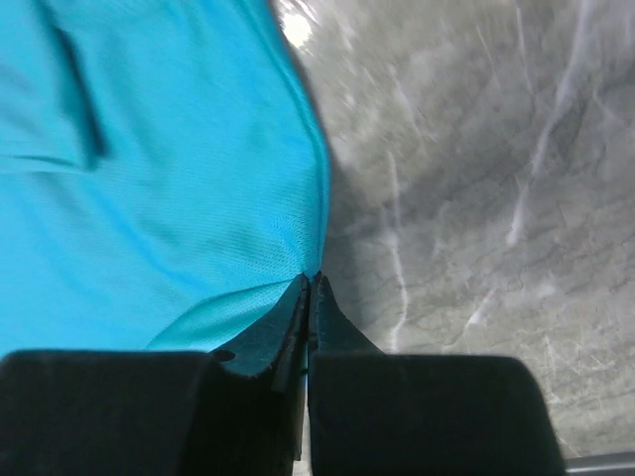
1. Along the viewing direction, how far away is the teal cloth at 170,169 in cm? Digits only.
16.4
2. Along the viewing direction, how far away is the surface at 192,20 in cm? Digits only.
12.9
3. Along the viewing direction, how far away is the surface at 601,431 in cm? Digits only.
18.8
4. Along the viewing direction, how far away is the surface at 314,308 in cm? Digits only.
10.7
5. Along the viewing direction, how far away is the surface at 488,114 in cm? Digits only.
12.4
